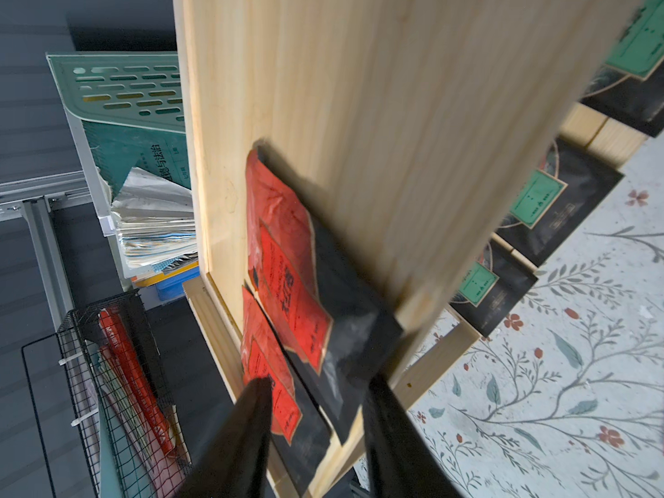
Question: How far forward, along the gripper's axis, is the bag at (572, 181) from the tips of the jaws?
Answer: 123 mm

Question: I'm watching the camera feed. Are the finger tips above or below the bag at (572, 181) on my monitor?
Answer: below

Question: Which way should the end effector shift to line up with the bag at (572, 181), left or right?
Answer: right

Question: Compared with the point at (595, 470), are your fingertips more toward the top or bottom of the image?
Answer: top

